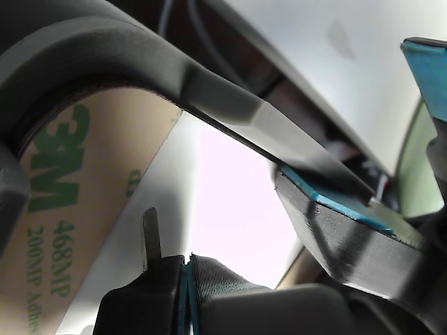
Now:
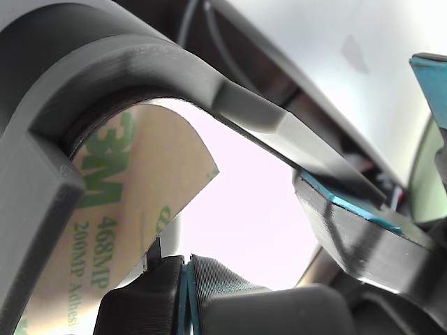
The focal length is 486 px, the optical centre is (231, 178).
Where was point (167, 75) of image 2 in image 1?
[128, 61]
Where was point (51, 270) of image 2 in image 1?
[5, 279]
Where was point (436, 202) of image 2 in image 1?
[426, 192]
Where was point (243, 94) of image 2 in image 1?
[215, 81]
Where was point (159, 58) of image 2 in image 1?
[119, 43]
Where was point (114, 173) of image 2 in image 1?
[69, 173]
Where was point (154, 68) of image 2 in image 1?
[113, 53]
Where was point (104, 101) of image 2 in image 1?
[56, 92]
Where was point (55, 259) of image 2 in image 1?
[9, 267]
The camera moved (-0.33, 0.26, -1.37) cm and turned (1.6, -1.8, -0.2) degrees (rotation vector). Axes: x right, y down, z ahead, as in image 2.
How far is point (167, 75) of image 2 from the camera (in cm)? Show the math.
Match in image 1: (128, 61)
Lens distortion: too large to triangulate
Depth by eye ≈ 11.3 cm
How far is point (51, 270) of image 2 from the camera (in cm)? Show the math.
Match in image 1: (5, 279)
Lens distortion: too large to triangulate
Depth by eye ≈ 10.8 cm
